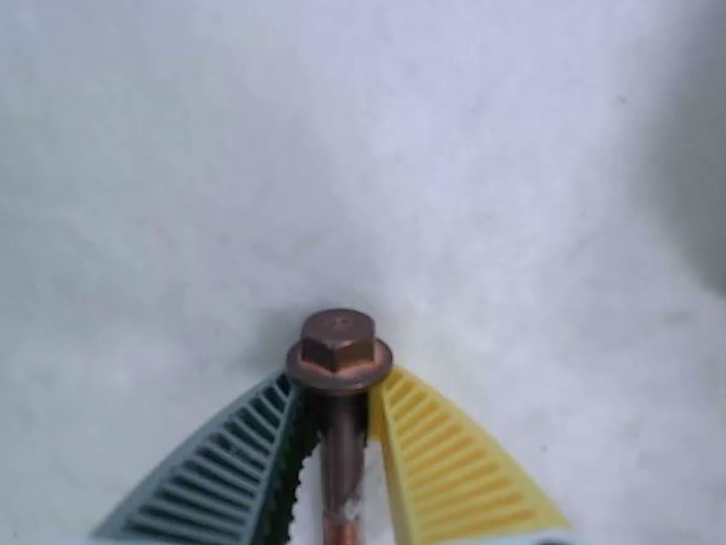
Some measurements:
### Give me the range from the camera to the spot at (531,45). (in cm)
11.4 centimeters

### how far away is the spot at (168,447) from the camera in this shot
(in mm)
140 millimeters

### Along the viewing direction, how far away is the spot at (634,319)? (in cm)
12.9 centimeters

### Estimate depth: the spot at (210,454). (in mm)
93 millimeters

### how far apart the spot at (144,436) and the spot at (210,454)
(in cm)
5.6 centimeters

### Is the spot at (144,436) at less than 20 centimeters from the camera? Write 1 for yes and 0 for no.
1

